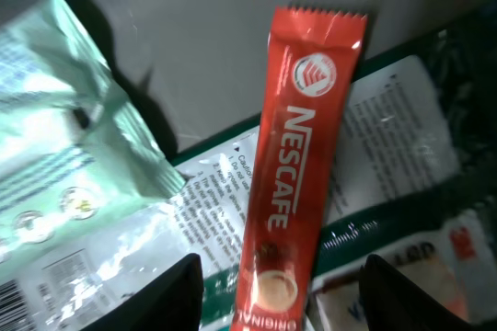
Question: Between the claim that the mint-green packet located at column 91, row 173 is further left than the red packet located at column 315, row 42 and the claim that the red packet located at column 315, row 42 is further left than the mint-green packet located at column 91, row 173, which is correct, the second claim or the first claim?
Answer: the first claim

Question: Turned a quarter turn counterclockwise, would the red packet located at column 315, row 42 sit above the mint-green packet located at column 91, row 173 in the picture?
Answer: yes

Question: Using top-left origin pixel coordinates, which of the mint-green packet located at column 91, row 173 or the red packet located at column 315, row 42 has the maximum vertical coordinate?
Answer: the mint-green packet

